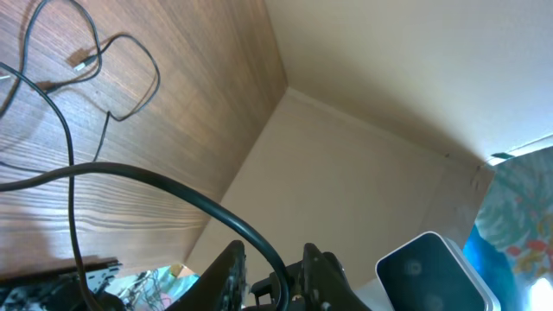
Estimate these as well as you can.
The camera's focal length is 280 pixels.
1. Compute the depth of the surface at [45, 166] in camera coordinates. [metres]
About 0.410 metres.
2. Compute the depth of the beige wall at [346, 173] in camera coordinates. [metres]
About 0.992 metres.
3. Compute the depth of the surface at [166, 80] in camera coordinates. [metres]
About 0.543 metres.
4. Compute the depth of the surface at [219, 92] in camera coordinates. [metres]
About 0.720 metres.
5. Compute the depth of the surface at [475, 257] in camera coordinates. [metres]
About 2.069 metres.
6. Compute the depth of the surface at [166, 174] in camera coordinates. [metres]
About 0.681 metres.
